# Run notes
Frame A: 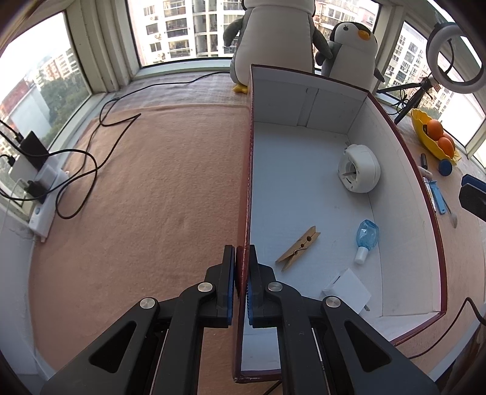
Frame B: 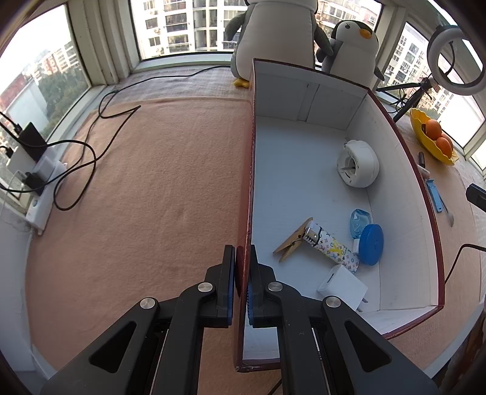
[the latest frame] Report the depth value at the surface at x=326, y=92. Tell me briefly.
8.9 in, roughly.
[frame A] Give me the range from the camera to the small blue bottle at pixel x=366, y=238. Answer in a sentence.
It's 7.2 in away.
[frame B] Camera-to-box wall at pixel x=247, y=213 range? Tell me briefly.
Depth: 4.0 in.
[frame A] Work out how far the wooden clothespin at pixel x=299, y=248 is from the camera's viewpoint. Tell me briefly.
7.1 in or so.
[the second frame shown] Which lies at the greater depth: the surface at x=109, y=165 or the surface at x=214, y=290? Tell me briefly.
The surface at x=109, y=165, by depth.
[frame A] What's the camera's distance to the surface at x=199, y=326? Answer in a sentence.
It's roughly 2.5 in from the lens.
